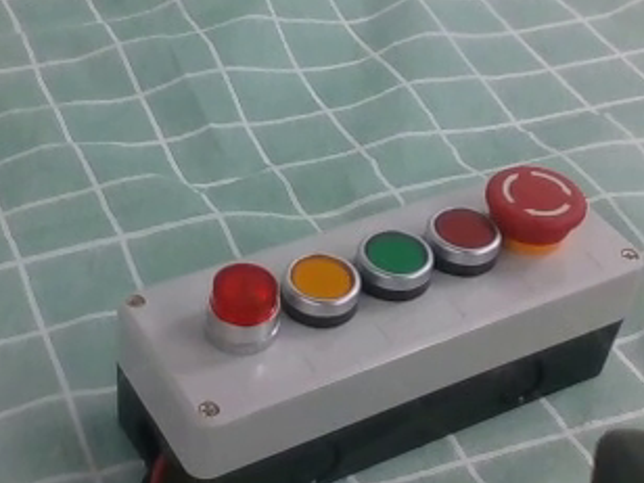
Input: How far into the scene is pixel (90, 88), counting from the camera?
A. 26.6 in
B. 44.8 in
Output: A
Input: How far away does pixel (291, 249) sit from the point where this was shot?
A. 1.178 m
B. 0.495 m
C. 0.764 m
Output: B
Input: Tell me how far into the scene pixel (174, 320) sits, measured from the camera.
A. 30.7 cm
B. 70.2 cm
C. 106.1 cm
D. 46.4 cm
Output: D
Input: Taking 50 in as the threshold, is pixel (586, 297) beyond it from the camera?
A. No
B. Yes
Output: A
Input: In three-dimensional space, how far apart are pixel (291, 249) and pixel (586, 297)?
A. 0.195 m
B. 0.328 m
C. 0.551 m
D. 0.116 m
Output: D
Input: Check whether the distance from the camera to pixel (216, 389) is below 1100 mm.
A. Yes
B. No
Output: A
